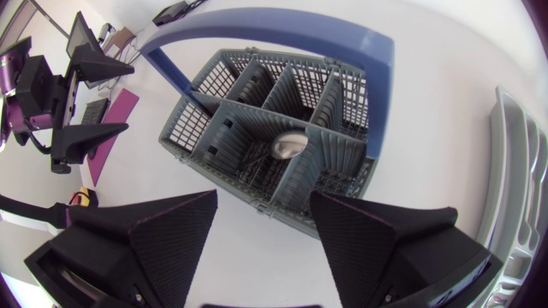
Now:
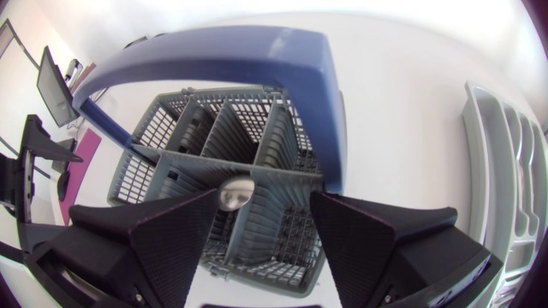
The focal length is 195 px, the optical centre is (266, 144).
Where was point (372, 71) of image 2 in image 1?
[415, 58]
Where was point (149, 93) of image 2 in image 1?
[193, 55]
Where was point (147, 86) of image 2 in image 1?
[191, 49]
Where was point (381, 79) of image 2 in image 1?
[422, 67]
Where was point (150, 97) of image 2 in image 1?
[194, 59]
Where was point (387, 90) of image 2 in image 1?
[427, 78]
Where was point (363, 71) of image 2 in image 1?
[407, 57]
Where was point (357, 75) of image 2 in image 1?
[401, 60]
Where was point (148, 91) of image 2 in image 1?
[192, 53]
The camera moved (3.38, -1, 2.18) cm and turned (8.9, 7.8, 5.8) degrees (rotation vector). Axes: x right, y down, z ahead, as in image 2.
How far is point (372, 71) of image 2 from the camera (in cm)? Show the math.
In image 1: (415, 58)
Lens distortion: too large to triangulate
Estimated depth ≈ 29.5 cm
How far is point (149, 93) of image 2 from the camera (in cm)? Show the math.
In image 1: (193, 55)
Lens distortion: too large to triangulate
Estimated depth ≈ 47.1 cm
